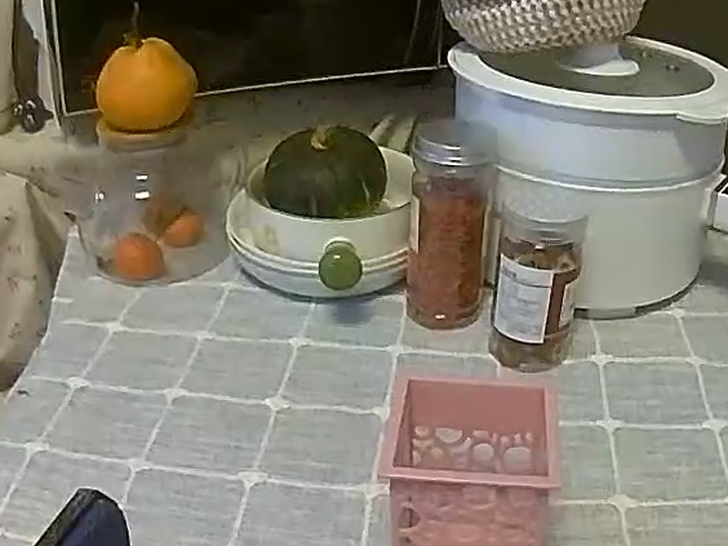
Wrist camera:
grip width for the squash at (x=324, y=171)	0.099 metres
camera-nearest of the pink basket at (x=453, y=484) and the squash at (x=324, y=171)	The pink basket
